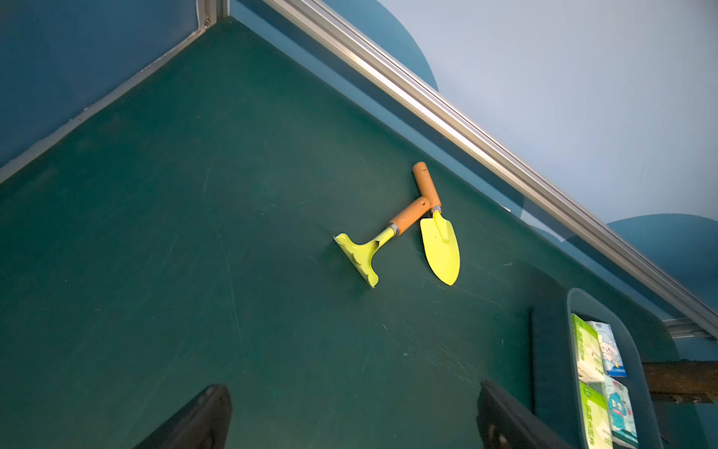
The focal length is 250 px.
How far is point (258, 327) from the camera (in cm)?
23.2
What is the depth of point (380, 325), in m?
0.28
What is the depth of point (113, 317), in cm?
19.5
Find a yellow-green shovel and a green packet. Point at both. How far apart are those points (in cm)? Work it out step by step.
Yellow-green shovel: at (437, 229), depth ≈ 36.1 cm
Green packet: at (597, 427), depth ≈ 30.2 cm
Gap in the image plane ≈ 28.5 cm
Depth gap = 36.1 - 30.2 = 5.9 cm
Straight-line distance = √(gap in the image plane² + depth gap²) = √(28.5² + 5.9²) = 29.1 cm
